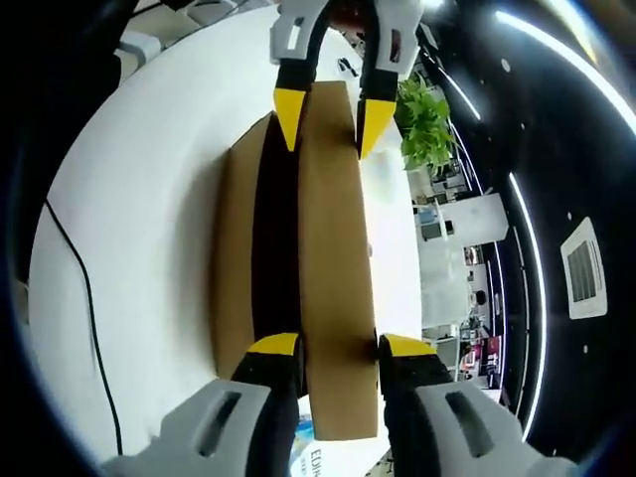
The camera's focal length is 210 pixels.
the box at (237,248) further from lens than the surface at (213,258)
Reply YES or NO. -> NO.
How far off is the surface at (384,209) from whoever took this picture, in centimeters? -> 68.7 centimeters.
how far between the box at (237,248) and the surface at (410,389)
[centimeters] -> 17.1 centimeters.
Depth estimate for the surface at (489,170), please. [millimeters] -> 3530 millimeters.
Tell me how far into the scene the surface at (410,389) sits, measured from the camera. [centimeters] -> 5.8 centimeters.
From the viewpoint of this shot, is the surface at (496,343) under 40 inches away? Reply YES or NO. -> NO.
